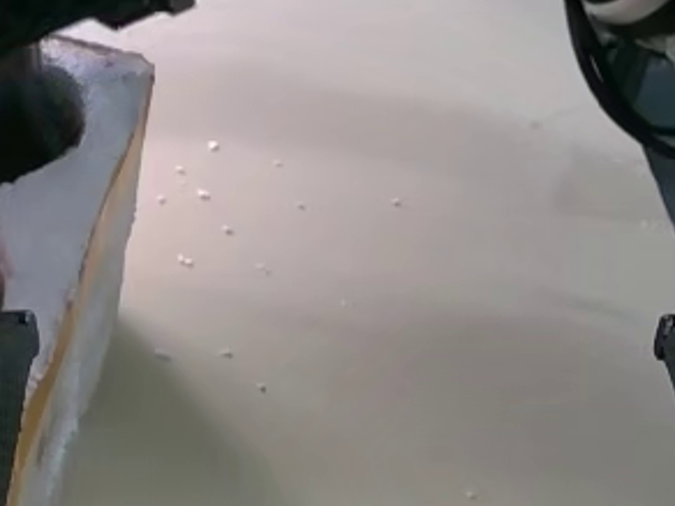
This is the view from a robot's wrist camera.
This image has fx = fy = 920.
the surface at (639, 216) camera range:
45 cm.
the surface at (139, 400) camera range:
30 cm.
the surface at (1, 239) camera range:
21 cm.
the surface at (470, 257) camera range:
40 cm.
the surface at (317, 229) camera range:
39 cm.
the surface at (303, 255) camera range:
38 cm.
